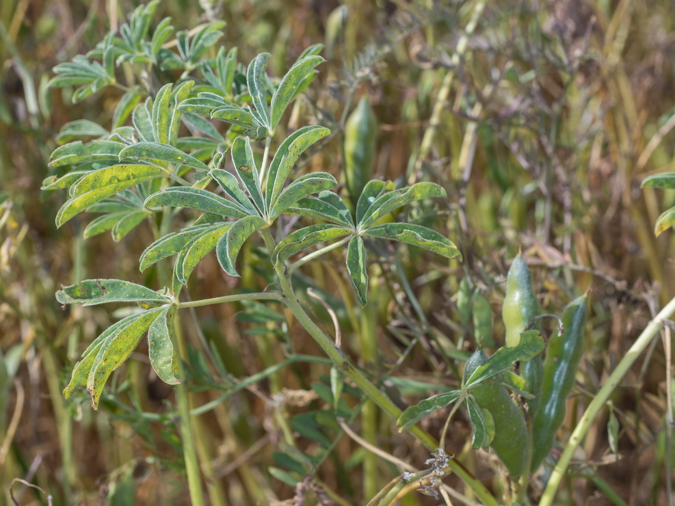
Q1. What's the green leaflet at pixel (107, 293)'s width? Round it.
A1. 1 cm

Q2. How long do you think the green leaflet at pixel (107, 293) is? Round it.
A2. 4 cm

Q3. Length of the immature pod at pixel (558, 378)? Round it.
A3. 8 cm

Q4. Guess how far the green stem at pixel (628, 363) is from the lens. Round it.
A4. 50 cm

